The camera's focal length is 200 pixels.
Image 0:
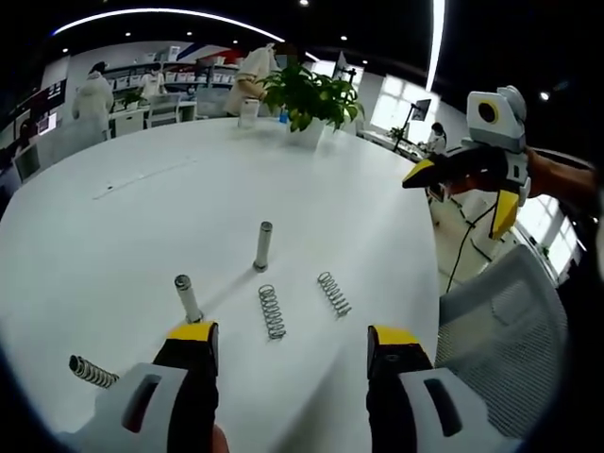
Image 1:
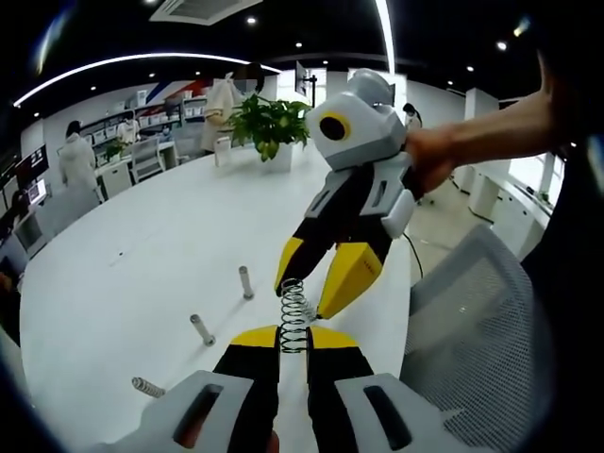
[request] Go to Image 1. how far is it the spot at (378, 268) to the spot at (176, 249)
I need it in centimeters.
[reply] 39.4 cm
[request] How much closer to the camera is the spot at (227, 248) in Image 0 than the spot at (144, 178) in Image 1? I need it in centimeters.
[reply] 191.8 cm
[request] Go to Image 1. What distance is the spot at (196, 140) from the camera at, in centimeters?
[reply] 211.4 cm
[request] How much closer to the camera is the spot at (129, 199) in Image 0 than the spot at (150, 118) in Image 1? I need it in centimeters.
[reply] 317.3 cm
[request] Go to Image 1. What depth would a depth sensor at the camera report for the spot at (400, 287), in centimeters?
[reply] 30.0 cm
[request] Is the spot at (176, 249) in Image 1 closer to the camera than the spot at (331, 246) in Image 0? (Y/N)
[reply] N
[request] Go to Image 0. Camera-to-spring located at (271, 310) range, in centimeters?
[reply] 17.9 cm
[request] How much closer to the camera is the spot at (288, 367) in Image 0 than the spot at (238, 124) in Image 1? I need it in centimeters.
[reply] 52.2 cm
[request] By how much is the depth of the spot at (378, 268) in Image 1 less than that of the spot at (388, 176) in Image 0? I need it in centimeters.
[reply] 58.2 cm
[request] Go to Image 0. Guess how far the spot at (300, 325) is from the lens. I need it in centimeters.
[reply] 17.4 cm
